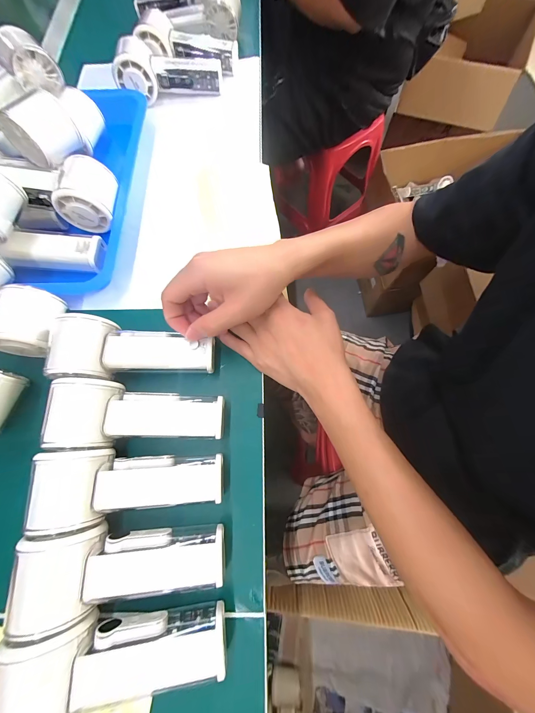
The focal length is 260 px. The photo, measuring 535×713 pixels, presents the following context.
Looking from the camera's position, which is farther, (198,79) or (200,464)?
(198,79)

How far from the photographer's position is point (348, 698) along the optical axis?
1.942 ft

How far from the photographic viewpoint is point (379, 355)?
0.450m

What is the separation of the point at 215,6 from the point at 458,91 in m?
1.112

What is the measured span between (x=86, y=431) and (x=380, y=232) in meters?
0.349

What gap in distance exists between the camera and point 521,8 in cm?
104.7

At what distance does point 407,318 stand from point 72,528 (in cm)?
112.6

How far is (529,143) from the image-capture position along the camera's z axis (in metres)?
0.210

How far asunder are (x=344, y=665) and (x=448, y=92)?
6.024ft

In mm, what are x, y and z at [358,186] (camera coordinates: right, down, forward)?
(403, -754, 1147)

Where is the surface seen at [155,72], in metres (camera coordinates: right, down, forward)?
(-0.165, -0.418, 0.381)

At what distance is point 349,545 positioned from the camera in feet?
1.314

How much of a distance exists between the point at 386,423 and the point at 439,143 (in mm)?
958

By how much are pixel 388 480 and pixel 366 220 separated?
264mm

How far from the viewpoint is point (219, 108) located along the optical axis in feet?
1.402

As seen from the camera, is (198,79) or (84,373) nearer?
(84,373)

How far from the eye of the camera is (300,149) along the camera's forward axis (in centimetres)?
77.3

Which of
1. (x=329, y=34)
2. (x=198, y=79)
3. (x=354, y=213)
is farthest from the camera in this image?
(x=354, y=213)

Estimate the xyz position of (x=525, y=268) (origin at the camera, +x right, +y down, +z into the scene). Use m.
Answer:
(0.226, -0.077, 0.226)

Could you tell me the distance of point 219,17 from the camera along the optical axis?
41.1 centimetres

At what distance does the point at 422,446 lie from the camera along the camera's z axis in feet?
1.180

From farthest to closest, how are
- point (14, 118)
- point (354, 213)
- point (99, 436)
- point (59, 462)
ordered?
point (354, 213)
point (14, 118)
point (99, 436)
point (59, 462)

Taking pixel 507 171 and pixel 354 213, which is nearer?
pixel 507 171
